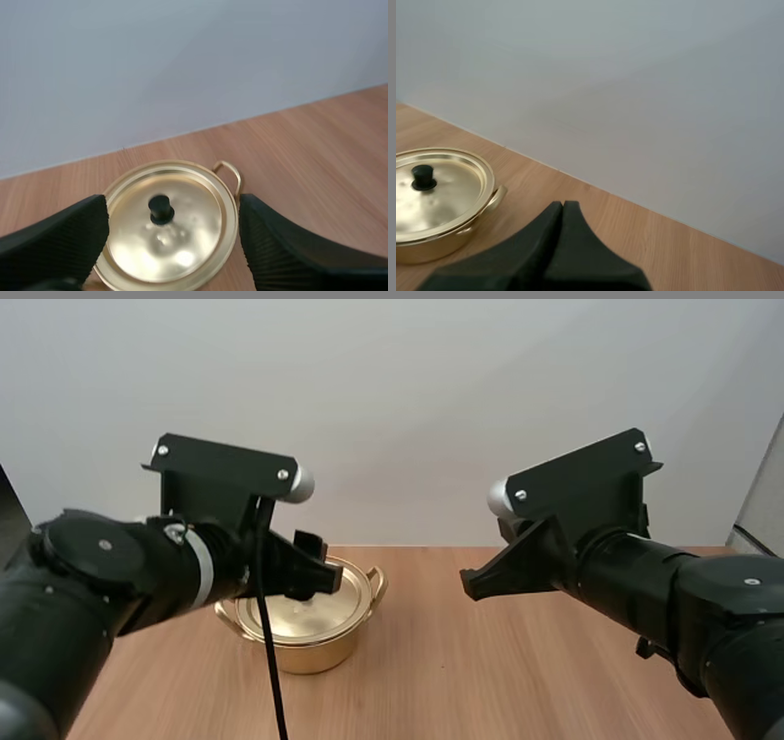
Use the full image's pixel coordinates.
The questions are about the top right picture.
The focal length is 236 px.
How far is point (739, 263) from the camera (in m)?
0.399
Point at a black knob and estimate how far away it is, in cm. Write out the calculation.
Pixel: (423, 177)
Opposite edges: (424, 165), (424, 191)
Apparent span = 191 - 165 = 26 px
True span ~ 3.3 cm
Distance = focal length * true span / apparent span = 236 * 3.3 / 26 = 30.0 cm
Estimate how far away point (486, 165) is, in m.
0.355
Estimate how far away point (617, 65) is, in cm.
36.3
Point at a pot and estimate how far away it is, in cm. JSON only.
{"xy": [432, 245], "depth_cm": 26.6}
